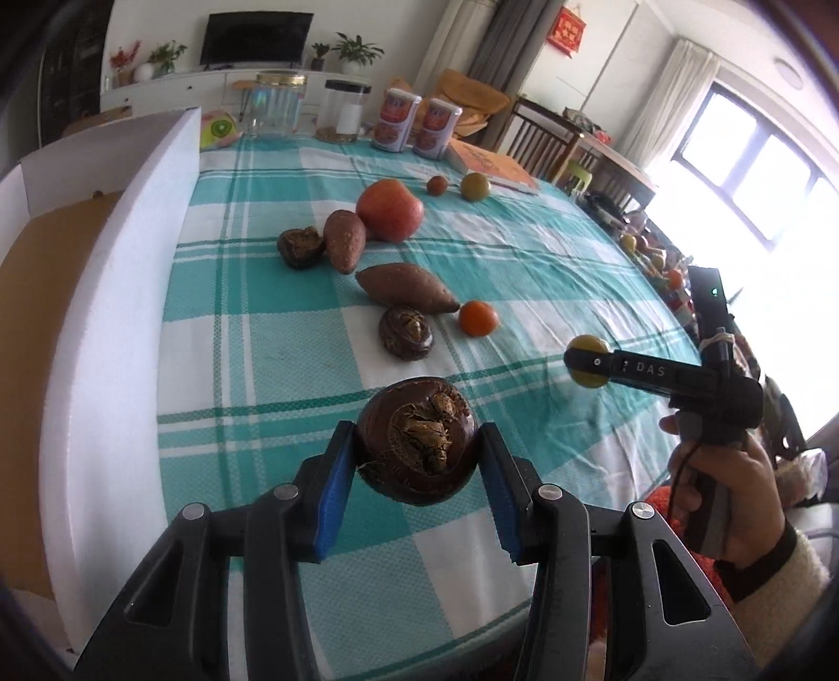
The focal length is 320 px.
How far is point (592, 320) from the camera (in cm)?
38.0
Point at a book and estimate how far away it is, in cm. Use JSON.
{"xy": [493, 165], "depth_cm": 59.0}
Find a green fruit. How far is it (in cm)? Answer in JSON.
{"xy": [475, 186], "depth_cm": 45.1}
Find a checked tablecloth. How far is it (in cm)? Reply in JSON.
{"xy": [525, 252], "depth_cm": 42.2}
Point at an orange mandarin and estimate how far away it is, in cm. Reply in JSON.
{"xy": [479, 318], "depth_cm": 26.8}
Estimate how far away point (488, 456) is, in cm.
10.1
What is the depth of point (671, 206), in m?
2.164
